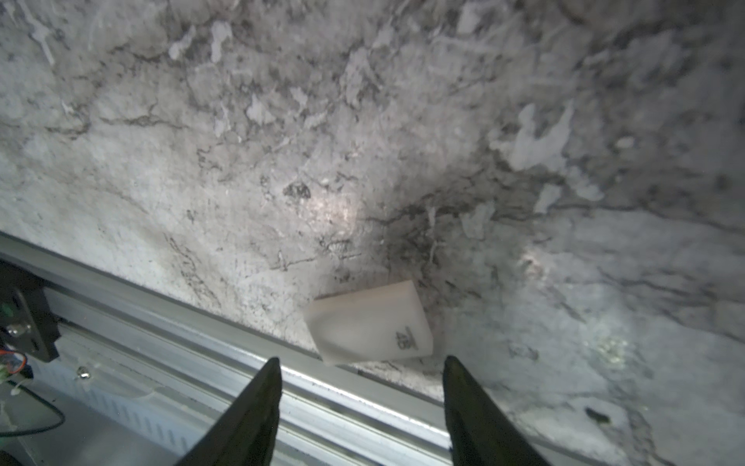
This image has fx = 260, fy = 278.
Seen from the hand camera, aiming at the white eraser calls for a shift up.
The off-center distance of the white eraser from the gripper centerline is 0.2 cm right.
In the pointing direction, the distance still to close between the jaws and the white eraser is 0.7 cm.
